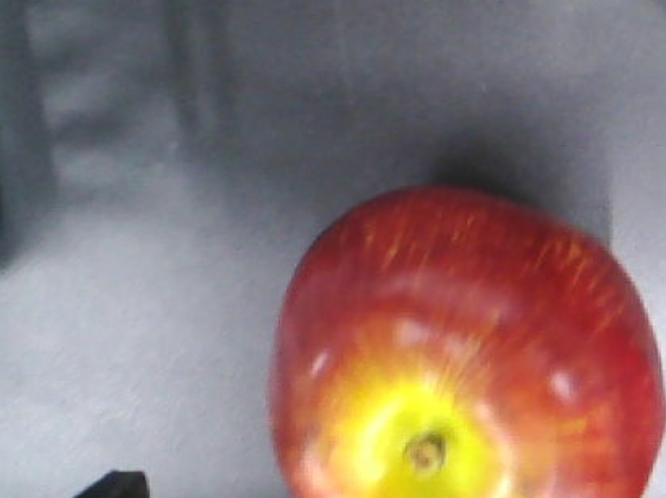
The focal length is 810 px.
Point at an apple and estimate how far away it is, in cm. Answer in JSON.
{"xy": [468, 396], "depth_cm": 12.8}
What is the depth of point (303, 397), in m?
0.138
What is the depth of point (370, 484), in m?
0.138
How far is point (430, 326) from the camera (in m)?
0.128
